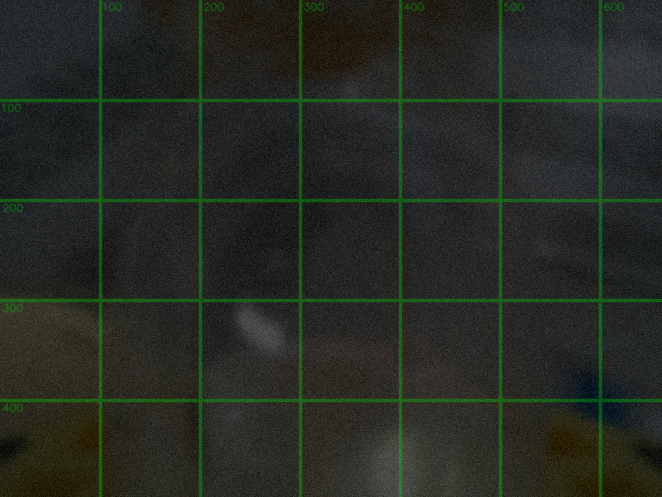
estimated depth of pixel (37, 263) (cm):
34
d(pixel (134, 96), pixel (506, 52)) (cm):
38
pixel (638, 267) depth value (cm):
53
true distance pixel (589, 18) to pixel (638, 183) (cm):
20
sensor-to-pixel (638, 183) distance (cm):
46
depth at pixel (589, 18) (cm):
38
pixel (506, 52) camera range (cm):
43
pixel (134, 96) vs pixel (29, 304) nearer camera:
pixel (29, 304)
